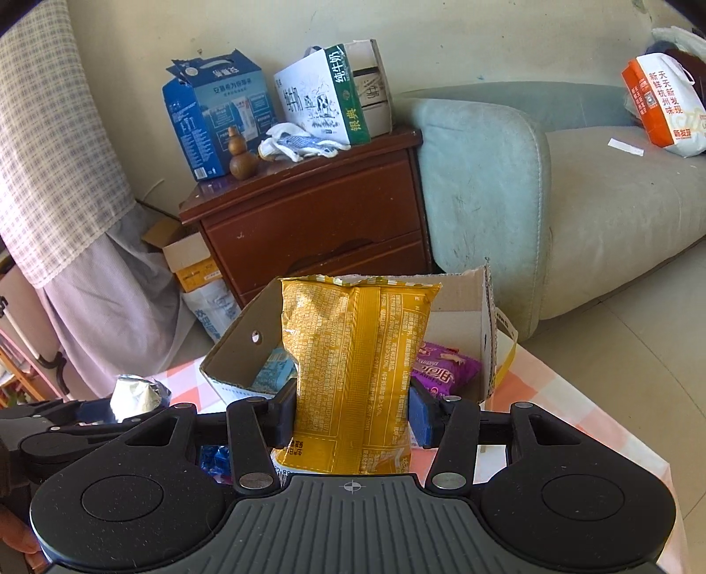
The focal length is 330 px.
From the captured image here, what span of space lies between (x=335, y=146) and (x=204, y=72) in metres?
0.392

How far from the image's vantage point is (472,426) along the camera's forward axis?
7.7 centimetres

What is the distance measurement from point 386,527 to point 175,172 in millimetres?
1049

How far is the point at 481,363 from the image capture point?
0.312 metres

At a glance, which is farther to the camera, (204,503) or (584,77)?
(584,77)

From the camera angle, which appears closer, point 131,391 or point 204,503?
point 204,503

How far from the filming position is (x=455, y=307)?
15.67 inches

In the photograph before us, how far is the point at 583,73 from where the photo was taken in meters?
0.840

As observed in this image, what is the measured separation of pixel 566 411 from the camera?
0.862ft

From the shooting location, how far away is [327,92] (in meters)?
0.515

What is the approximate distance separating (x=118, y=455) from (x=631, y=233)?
2.419ft

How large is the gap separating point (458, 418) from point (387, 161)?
0.598 metres

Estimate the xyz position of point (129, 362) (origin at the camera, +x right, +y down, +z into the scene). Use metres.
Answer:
(-0.555, 0.141, 0.666)

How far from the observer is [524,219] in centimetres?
38.9

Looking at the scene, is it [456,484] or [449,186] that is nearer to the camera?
[456,484]

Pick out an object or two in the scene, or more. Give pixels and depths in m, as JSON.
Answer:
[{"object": "yellow bag", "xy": [353, 371], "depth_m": 0.119}]

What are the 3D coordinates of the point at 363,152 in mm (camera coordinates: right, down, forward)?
(16, -277, 555)

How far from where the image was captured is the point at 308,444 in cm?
11.3
